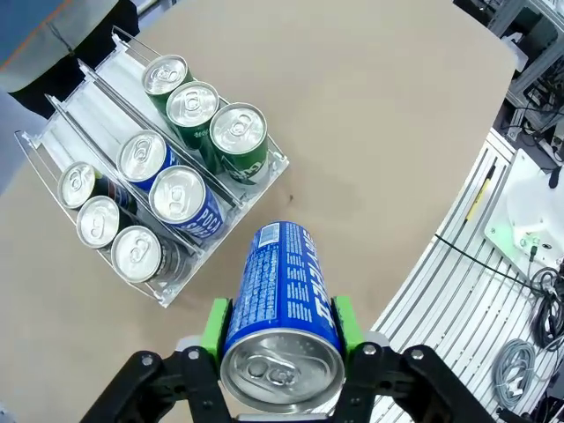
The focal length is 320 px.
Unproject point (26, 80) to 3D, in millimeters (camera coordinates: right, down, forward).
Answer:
(-497, -259, 429)

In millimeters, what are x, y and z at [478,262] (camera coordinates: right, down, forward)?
(380, 94, 530)

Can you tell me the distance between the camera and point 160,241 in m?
0.28

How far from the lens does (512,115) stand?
1.40 m

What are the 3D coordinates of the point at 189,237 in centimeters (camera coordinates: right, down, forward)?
(-11.5, 2.9, 37.8)

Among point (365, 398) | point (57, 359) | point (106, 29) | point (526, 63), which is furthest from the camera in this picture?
point (526, 63)

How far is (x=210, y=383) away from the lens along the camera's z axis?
9.0cm

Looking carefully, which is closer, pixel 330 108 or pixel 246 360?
pixel 246 360

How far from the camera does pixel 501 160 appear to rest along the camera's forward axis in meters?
0.59

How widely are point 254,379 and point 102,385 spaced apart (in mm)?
392

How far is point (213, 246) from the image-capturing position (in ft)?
1.29

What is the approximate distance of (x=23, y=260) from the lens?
0.39m

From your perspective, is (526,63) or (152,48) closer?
(152,48)

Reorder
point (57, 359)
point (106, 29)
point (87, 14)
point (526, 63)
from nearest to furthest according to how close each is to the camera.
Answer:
point (57, 359) < point (87, 14) < point (106, 29) < point (526, 63)

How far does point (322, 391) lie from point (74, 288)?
0.42 metres

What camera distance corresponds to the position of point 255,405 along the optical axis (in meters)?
0.12

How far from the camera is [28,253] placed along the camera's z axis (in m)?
0.39

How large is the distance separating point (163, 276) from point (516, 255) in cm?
63.8

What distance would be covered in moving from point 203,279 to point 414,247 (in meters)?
0.28

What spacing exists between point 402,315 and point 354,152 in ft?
0.98

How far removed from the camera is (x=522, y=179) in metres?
0.56

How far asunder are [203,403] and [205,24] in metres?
0.56
